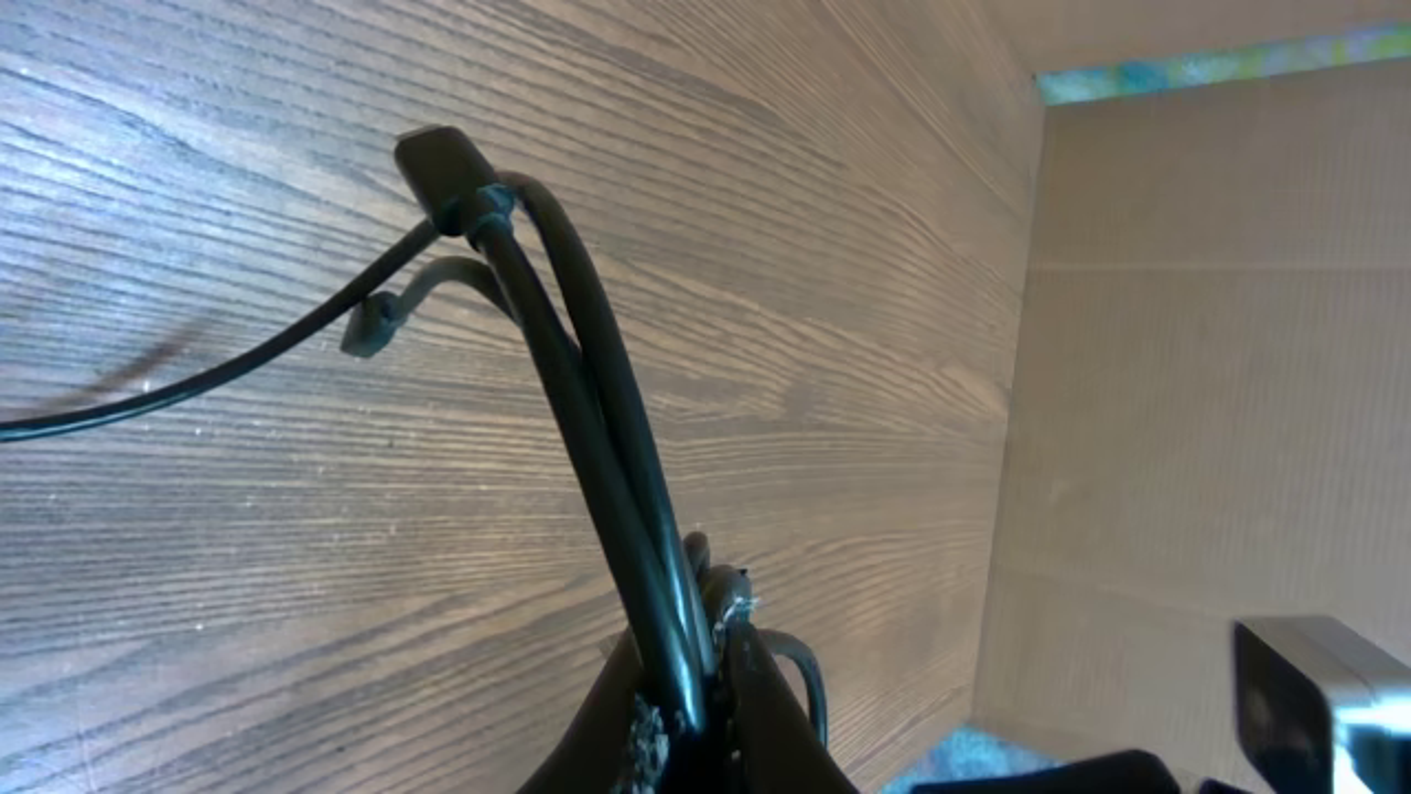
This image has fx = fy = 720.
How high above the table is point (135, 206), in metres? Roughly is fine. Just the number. 0.00
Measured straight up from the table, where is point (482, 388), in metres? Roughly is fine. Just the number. 0.00
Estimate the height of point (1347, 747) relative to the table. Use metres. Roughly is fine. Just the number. 0.29
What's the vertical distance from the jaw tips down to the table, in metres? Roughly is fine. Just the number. 0.21
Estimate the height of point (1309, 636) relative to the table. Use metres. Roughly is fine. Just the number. 0.28
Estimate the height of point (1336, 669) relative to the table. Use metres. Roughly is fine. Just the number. 0.28
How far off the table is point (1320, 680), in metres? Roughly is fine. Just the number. 0.28
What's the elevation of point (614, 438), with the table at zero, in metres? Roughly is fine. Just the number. 0.21
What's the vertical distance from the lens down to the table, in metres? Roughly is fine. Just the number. 0.27
